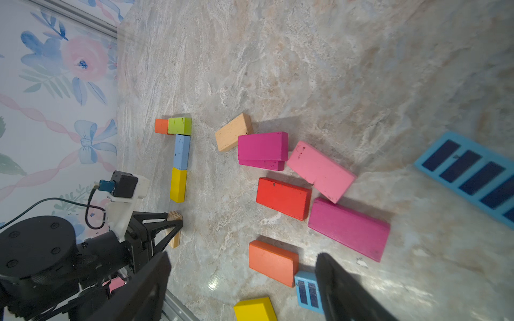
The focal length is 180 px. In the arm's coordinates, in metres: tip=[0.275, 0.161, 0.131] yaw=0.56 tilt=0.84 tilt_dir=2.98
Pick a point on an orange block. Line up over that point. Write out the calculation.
Orange block: pixel (275, 262)
Going straight down, the gripper lands at: (316, 221)
Error right in the picture ~ -0.048 m
Error up in the picture ~ -0.052 m
Picture right, in the arm's axes = (cos(yaw), sin(yaw)) = (cos(0.56), sin(0.56)) = (0.847, 0.531)
Picture up, in the arm's axes = (-sin(yaw), cos(yaw)) = (-0.531, 0.847)
Move = error right * picture right + error up * picture up = -0.048 * (0.847, 0.531) + (-0.052) * (-0.531, 0.847) = (-0.013, -0.070) m
New position = tip + move = (0.275, 0.161) + (-0.013, -0.070) = (0.262, 0.091) m
Length of the move = sqrt((-0.013)**2 + (-0.070)**2) = 0.071 m
Lined up to begin with (within 0.02 m)? 0.071 >= 0.02, so no
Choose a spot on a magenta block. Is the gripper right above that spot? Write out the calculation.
Magenta block: pixel (361, 232)
Going straight down, the gripper lands at: (316, 221)
Error right in the picture ~ 0.037 m
Error up in the picture ~ -0.002 m
Picture right, in the arm's axes = (cos(yaw), sin(yaw)) = (cos(0.56), sin(0.56)) = (0.847, 0.531)
Picture up, in the arm's axes = (-sin(yaw), cos(yaw)) = (-0.531, 0.847)
Move = error right * picture right + error up * picture up = 0.037 * (0.847, 0.531) + (-0.002) * (-0.531, 0.847) = (0.032, 0.018) m
New position = tip + move = (0.275, 0.161) + (0.032, 0.018) = (0.307, 0.179) m
Length of the move = sqrt(0.032**2 + 0.018**2) = 0.037 m
Lined up (within 0.02 m)? 0.037 >= 0.02, so no
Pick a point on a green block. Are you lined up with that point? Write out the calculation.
Green block: pixel (179, 125)
Going straight down, the gripper lands at: (316, 221)
Error right in the picture ~ -0.251 m
Error up in the picture ~ 0.124 m
Picture right, in the arm's axes = (cos(yaw), sin(yaw)) = (cos(0.56), sin(0.56)) = (0.847, 0.531)
Picture up, in the arm's axes = (-sin(yaw), cos(yaw)) = (-0.531, 0.847)
Move = error right * picture right + error up * picture up = -0.251 * (0.847, 0.531) + 0.124 * (-0.531, 0.847) = (-0.278, -0.028) m
New position = tip + move = (0.275, 0.161) + (-0.278, -0.028) = (-0.003, 0.133) m
Length of the move = sqrt((-0.278)**2 + (-0.028)**2) = 0.279 m
Lined up (within 0.02 m)? 0.279 >= 0.02, so no
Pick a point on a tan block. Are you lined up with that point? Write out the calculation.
Tan block: pixel (240, 127)
Going straight down, the gripper lands at: (316, 221)
Error right in the picture ~ -0.100 m
Error up in the picture ~ 0.100 m
Picture right, in the arm's axes = (cos(yaw), sin(yaw)) = (cos(0.56), sin(0.56)) = (0.847, 0.531)
Picture up, in the arm's axes = (-sin(yaw), cos(yaw)) = (-0.531, 0.847)
Move = error right * picture right + error up * picture up = -0.100 * (0.847, 0.531) + 0.100 * (-0.531, 0.847) = (-0.138, 0.032) m
New position = tip + move = (0.275, 0.161) + (-0.138, 0.032) = (0.137, 0.193) m
Length of the move = sqrt((-0.138)**2 + 0.032**2) = 0.142 m
Lined up (within 0.02 m)? 0.142 >= 0.02, so no
